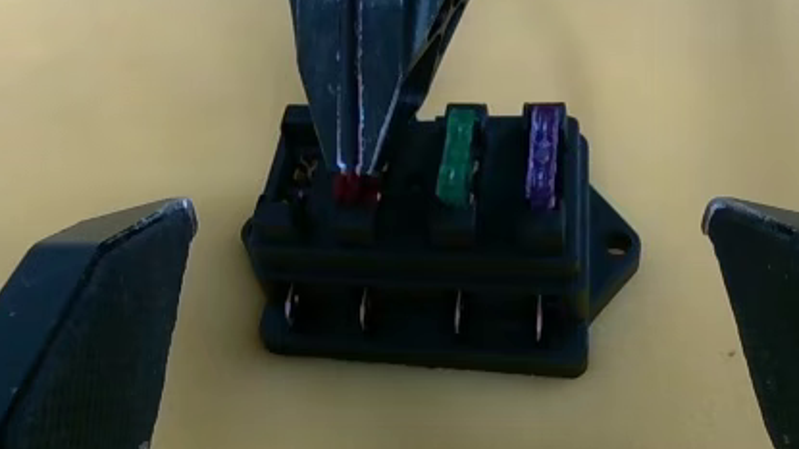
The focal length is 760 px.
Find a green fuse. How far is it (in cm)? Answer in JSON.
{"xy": [461, 124], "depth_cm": 13.0}
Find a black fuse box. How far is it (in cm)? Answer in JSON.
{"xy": [391, 274], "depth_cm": 13.5}
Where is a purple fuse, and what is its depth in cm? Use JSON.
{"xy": [545, 116], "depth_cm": 12.9}
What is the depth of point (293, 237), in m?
0.14
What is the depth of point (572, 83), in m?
0.19
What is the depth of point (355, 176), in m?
0.13
